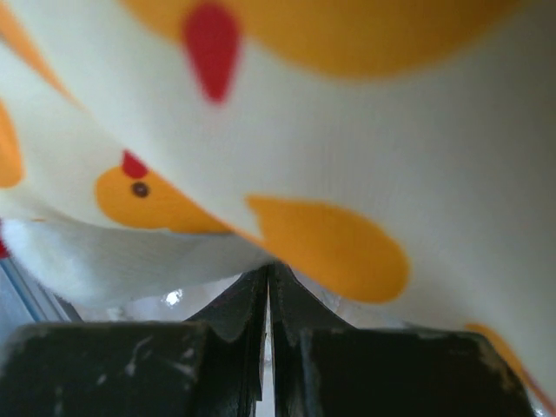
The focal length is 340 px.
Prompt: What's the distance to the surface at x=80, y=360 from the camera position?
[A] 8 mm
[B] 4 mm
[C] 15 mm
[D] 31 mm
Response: D

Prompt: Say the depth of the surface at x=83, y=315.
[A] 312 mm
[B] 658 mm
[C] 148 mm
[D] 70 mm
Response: A

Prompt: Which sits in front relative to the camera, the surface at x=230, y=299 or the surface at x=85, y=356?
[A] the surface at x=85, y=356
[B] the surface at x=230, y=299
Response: A

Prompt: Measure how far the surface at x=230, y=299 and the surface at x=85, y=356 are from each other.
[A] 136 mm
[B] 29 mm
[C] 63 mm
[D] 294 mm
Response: C

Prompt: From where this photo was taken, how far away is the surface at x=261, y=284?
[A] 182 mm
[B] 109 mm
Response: B

